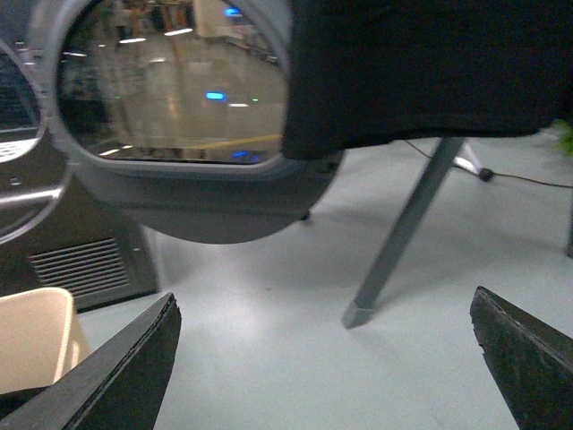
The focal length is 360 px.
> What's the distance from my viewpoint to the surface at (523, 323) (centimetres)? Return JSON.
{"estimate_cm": 8.1}
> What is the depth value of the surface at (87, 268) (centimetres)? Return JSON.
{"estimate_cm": 78.2}
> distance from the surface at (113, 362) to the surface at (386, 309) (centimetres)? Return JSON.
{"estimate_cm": 80.1}
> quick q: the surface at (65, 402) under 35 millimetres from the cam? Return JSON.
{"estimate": false}
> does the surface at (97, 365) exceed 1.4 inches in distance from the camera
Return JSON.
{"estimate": true}
